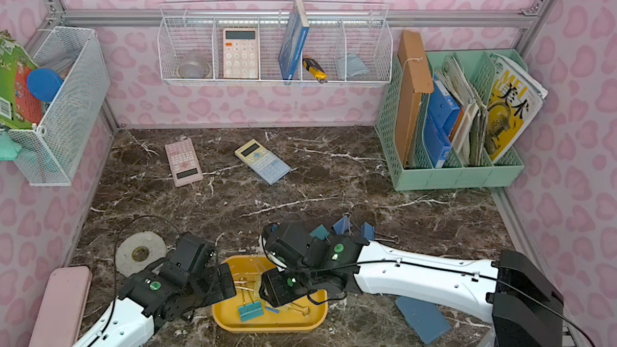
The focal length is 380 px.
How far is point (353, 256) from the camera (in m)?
0.567
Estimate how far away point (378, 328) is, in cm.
83.7
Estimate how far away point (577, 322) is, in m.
0.880
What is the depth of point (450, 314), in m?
0.855
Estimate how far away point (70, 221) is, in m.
1.041
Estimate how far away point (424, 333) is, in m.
0.818
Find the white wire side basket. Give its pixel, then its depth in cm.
(51, 153), 74.4 cm
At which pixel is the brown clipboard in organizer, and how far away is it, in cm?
(414, 77), 85.6 cm
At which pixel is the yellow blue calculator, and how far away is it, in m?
(253, 152), 1.147 m
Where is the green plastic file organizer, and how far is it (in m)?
(446, 120), 0.977 m
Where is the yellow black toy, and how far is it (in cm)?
(316, 70), 94.7 cm
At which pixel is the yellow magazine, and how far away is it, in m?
(516, 100), 0.993 m
